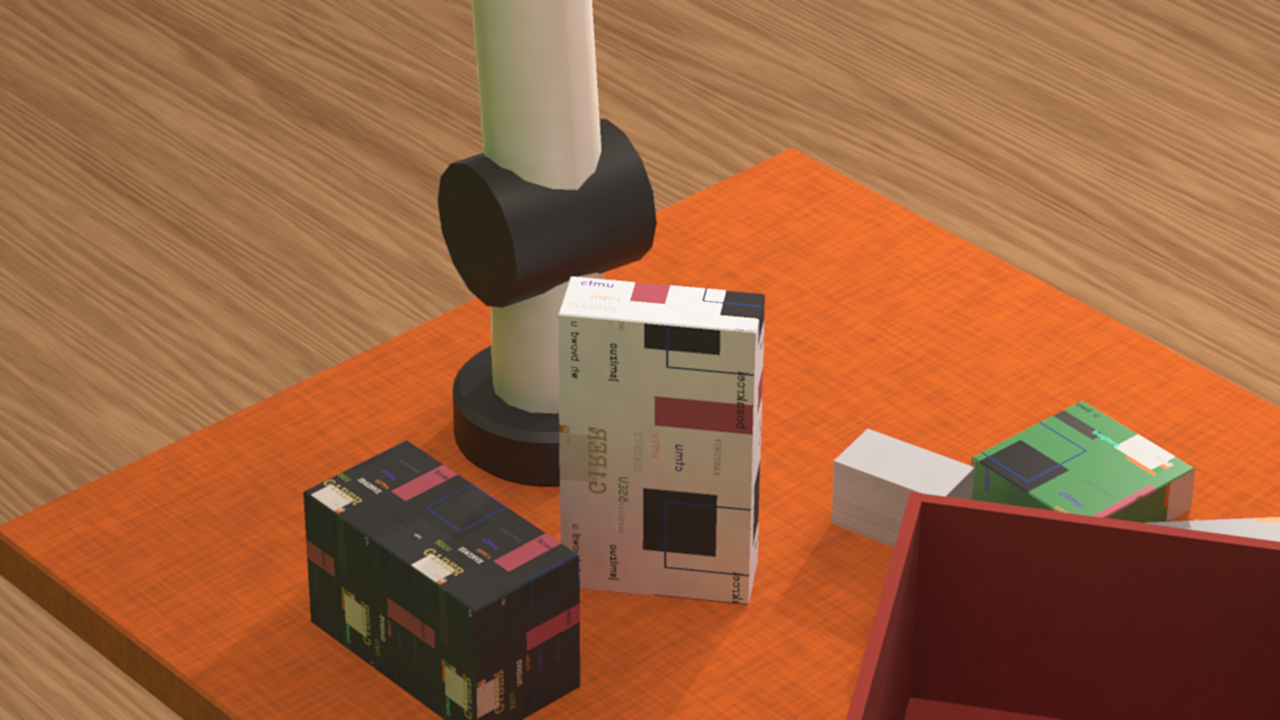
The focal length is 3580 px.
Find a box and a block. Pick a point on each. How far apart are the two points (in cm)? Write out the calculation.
Box: at (1085, 470), depth ≈ 184.5 cm
Block: at (888, 482), depth ≈ 181.6 cm
Gap in the image plane ≈ 10.4 cm
Depth gap = 184.5 − 181.6 = 2.9 cm
Distance = √(gap in the image plane² + depth gap²) = √(10.4² + 2.9²) = 10.8 cm
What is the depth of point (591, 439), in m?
1.75
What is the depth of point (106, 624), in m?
1.79
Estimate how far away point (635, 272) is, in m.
2.05
